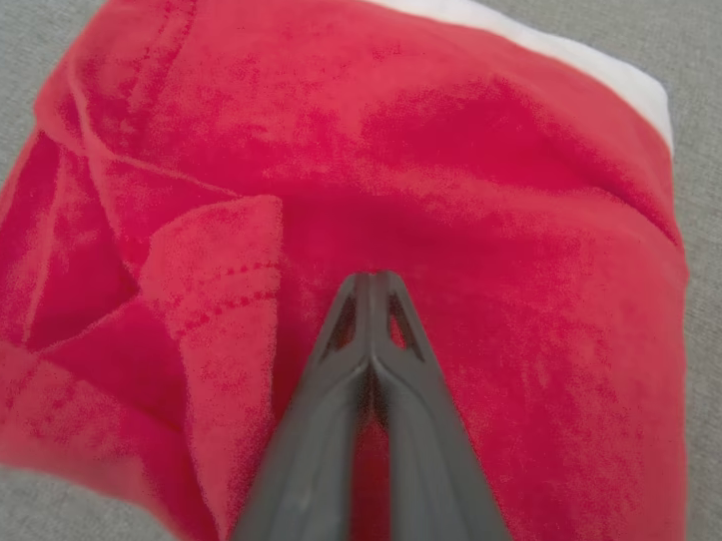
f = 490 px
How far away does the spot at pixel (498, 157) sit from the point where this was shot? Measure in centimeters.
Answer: ~13.6 centimeters.
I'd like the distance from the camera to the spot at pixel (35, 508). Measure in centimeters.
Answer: ~13.1 centimeters.
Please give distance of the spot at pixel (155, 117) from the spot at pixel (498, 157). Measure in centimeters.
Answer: ~9.5 centimeters.
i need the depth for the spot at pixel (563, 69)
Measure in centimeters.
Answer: ~15.6 centimeters.
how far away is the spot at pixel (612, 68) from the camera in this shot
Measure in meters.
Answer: ~0.157 meters.
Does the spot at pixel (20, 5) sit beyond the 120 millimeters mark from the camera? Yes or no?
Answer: Yes.
